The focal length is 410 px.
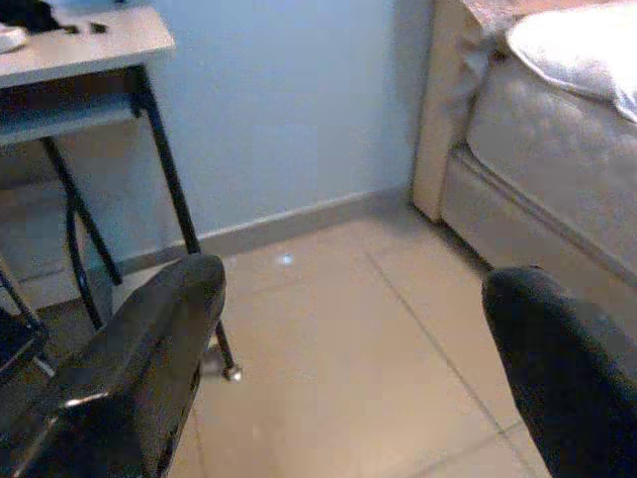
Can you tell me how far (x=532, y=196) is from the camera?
0.861 metres

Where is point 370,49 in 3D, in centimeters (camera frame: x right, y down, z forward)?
(12.1, -44.1, 95.0)

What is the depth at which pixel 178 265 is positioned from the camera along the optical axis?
0.094 metres

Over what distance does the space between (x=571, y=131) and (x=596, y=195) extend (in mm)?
124

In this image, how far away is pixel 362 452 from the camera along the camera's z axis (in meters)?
0.785

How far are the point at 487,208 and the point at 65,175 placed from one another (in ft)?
3.048

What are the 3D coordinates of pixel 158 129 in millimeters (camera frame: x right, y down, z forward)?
(-232, -159, 597)

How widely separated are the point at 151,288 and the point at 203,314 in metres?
0.011

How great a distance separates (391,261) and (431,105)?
41.3 centimetres

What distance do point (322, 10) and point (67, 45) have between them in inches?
20.99

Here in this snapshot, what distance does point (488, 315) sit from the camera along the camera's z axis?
0.097m

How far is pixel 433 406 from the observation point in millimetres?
831

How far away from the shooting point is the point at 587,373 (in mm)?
65

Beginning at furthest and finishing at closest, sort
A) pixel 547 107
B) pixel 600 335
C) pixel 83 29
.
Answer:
1. pixel 547 107
2. pixel 83 29
3. pixel 600 335

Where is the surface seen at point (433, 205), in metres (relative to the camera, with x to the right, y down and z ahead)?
(0.329, -0.096, 1.179)

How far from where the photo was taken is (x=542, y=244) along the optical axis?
86.7cm

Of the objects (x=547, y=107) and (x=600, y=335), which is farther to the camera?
(x=547, y=107)

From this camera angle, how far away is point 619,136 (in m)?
0.674

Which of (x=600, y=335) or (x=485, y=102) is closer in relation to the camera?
(x=600, y=335)

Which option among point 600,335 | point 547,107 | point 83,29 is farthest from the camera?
point 547,107

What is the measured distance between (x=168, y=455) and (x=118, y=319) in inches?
0.96

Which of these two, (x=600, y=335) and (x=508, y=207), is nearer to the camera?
(x=600, y=335)

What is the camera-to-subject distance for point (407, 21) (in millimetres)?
945
